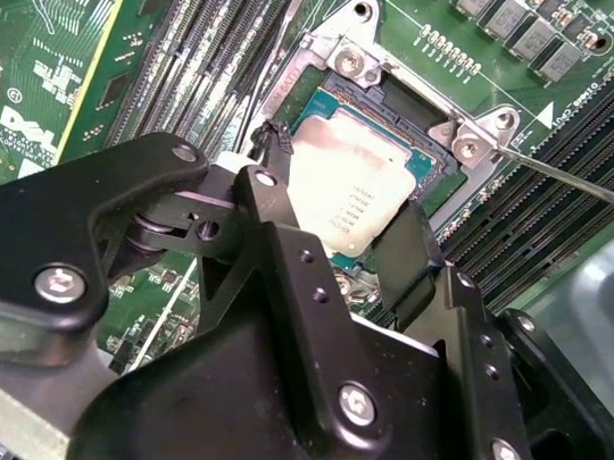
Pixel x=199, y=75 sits 14 cm from the camera.
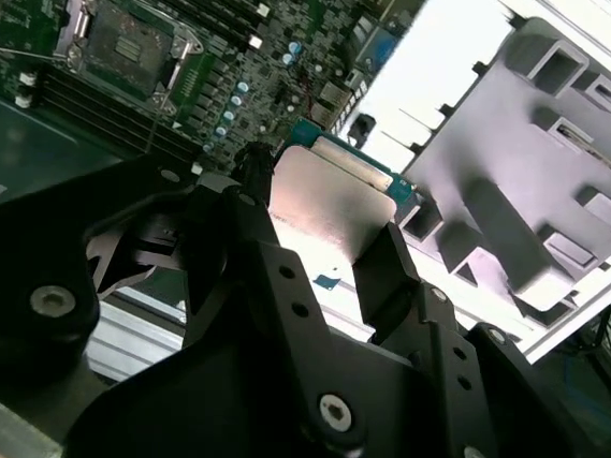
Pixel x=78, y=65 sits 33 cm from the camera.
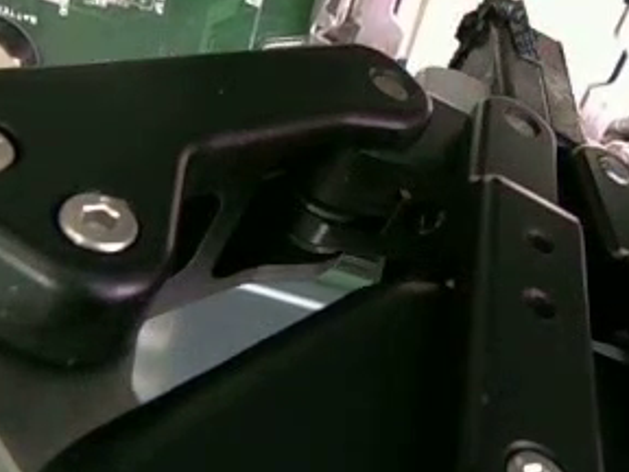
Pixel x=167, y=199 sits 8 cm from the camera.
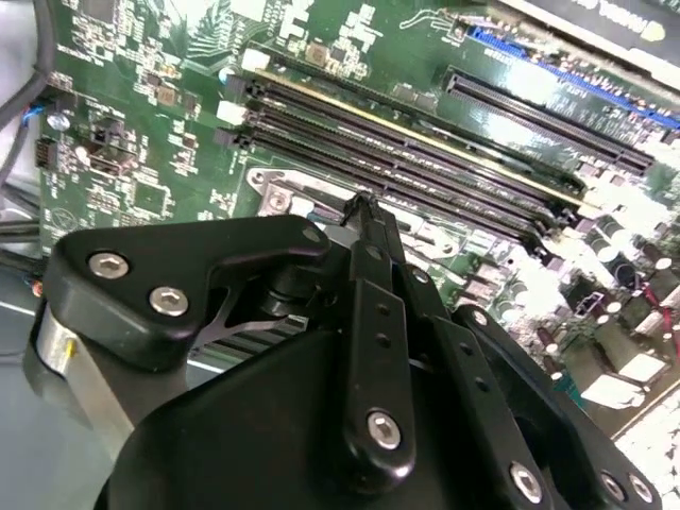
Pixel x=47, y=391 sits 8 cm from the camera.
